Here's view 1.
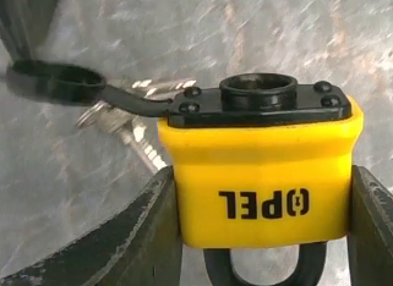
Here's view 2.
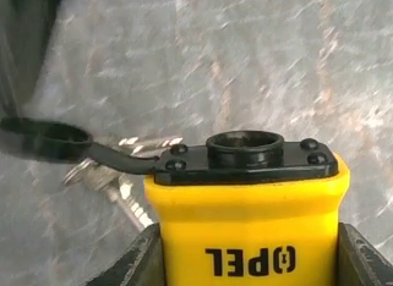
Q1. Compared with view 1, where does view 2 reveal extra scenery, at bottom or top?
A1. top

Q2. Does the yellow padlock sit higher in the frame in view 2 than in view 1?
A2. no

